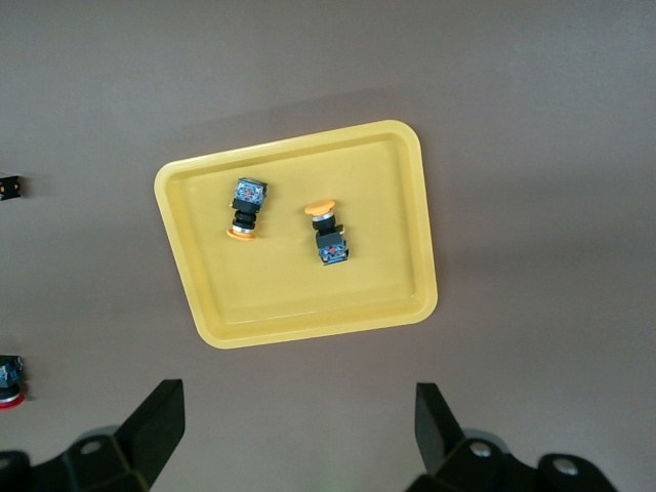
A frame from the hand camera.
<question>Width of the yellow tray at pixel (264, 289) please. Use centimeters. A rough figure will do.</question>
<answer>33 centimeters</answer>
